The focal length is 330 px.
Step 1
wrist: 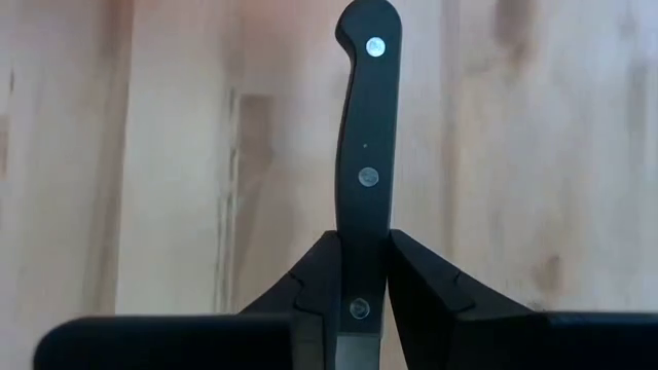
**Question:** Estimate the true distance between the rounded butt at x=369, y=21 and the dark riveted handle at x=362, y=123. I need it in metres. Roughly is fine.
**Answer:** 0.03 meters.

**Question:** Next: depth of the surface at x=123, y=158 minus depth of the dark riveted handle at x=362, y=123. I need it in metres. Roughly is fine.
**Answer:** 0.03 meters.

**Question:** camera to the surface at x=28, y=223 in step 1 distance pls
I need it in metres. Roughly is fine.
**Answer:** 0.13 meters.

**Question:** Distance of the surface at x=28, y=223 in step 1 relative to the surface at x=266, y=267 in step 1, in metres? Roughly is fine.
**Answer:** 0.09 meters.

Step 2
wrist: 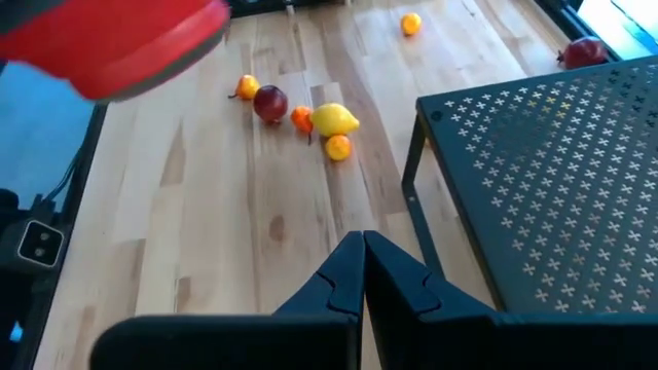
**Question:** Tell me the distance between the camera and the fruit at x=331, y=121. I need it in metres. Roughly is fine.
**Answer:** 0.41 meters.

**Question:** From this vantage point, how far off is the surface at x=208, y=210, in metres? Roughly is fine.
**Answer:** 0.40 meters.

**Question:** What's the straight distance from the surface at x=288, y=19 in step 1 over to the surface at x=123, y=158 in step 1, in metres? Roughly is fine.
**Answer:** 0.09 meters.

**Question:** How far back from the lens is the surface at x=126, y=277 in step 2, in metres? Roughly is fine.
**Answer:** 0.36 meters.

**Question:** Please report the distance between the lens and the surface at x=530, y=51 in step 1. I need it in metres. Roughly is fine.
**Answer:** 0.14 meters.

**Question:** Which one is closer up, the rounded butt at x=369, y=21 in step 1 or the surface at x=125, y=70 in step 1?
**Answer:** The rounded butt at x=369, y=21 in step 1.

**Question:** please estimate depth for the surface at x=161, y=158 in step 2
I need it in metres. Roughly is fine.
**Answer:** 0.45 meters.

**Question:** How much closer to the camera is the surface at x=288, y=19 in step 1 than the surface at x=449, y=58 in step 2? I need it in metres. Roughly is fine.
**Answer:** 0.37 meters.

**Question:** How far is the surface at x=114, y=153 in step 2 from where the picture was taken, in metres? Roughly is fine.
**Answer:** 0.46 meters.

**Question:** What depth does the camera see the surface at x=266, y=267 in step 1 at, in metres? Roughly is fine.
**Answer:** 0.13 meters.

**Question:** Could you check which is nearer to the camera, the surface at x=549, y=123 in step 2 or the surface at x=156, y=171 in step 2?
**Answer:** The surface at x=549, y=123 in step 2.

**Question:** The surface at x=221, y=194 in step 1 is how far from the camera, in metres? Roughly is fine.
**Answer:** 0.13 meters.

